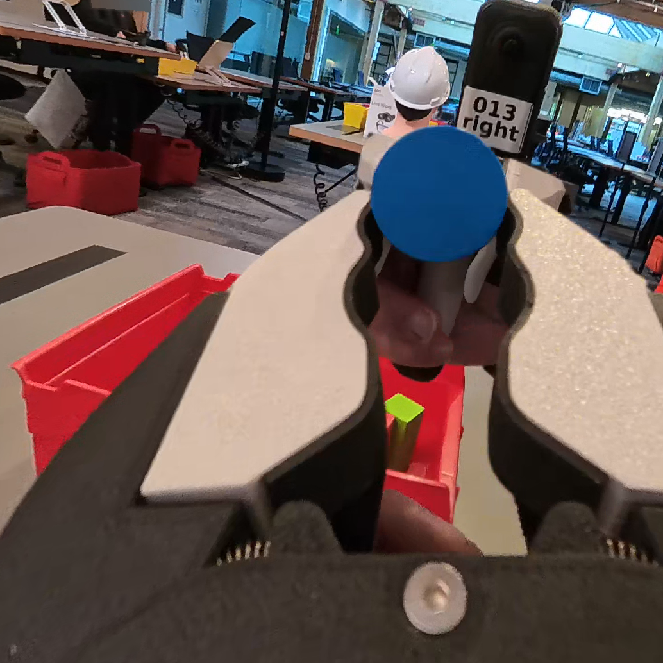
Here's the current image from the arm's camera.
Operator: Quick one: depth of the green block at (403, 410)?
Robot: 17.8 inches.
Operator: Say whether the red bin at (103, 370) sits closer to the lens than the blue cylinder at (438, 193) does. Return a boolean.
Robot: False
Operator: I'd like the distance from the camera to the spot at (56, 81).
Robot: 130.4 inches.
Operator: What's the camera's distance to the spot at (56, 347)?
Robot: 15.7 inches.
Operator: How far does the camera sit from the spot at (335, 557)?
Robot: 2.3 inches.
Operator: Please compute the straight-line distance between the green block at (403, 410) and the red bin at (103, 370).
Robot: 9.3 inches.
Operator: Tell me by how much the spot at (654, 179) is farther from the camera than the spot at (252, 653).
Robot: 140.3 inches.
